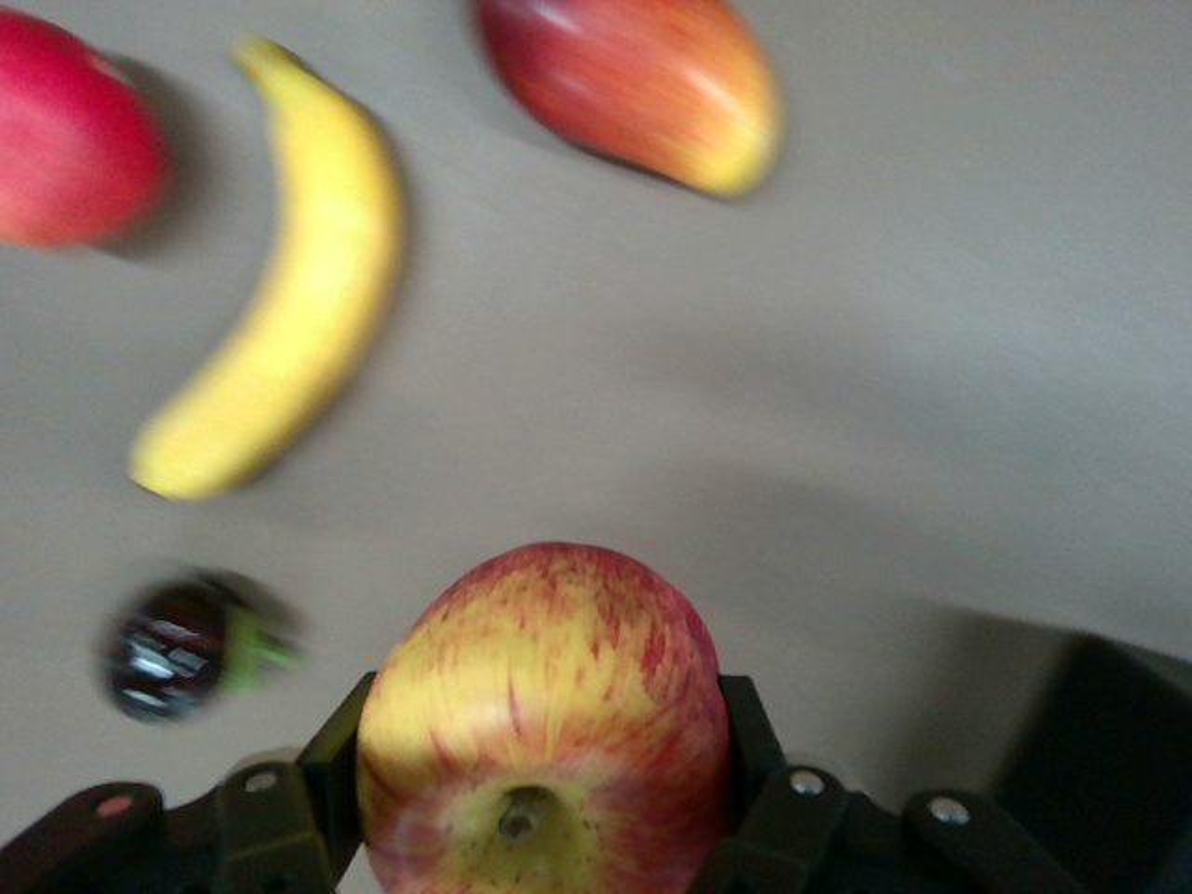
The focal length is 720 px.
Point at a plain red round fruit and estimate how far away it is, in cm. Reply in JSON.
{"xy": [66, 131], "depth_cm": 24.3}
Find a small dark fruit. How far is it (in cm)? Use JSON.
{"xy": [177, 643], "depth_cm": 30.4}
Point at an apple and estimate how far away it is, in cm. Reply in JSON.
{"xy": [542, 729], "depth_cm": 10.9}
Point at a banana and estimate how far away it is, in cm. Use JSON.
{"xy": [282, 300], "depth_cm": 27.5}
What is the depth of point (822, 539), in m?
0.335
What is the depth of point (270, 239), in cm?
30.6
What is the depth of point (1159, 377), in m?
0.313
